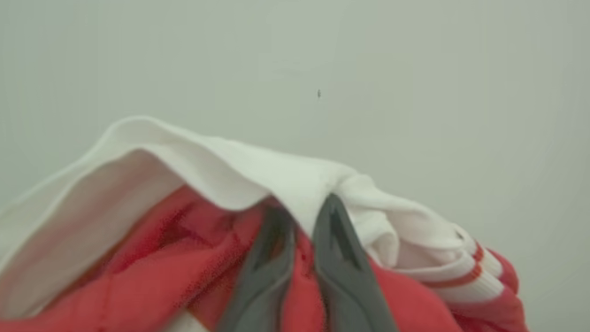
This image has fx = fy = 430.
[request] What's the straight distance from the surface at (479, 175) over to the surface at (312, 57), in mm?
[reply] 259
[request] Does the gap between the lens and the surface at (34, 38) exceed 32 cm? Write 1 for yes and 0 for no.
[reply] 1
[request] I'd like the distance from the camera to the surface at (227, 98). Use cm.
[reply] 48.0
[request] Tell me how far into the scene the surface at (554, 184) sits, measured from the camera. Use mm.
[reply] 553
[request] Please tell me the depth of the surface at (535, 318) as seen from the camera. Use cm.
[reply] 59.3
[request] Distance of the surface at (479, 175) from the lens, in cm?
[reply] 53.7
